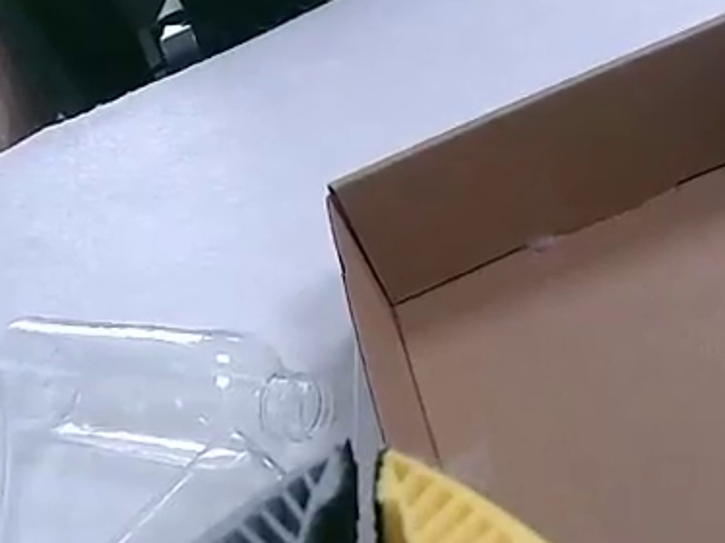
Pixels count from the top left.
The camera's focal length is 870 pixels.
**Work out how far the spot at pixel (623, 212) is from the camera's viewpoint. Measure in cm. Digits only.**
27

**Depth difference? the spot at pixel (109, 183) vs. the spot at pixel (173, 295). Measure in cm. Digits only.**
7

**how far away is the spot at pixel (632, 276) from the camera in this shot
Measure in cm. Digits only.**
25

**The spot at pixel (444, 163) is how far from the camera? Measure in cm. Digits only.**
25

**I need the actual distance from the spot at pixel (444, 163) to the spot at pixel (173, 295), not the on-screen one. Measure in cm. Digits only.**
12

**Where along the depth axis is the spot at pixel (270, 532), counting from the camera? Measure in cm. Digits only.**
11

